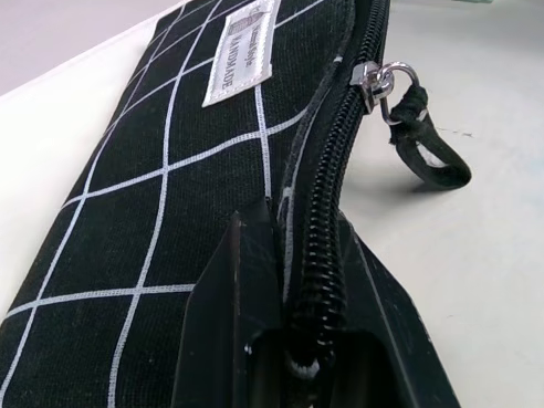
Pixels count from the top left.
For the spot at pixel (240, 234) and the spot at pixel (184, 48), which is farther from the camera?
The spot at pixel (184, 48)

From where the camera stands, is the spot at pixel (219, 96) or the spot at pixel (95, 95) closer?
The spot at pixel (219, 96)

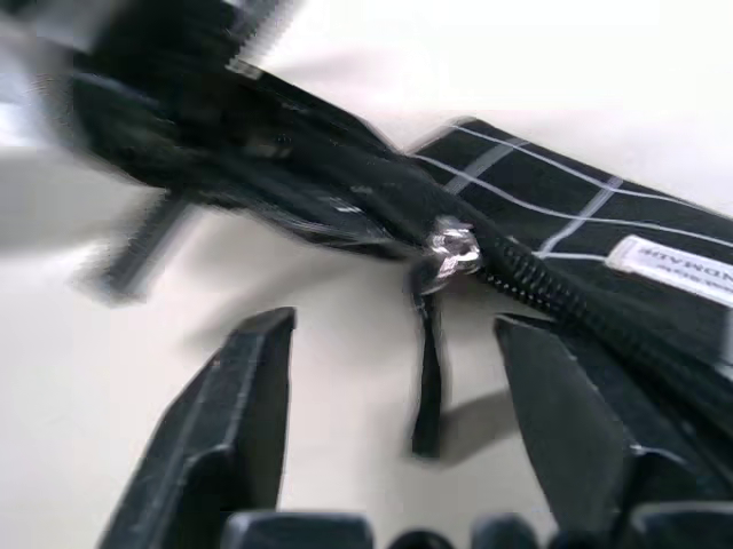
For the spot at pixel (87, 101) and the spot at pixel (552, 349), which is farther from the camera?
The spot at pixel (87, 101)

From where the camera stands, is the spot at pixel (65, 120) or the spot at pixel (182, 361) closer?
The spot at pixel (65, 120)

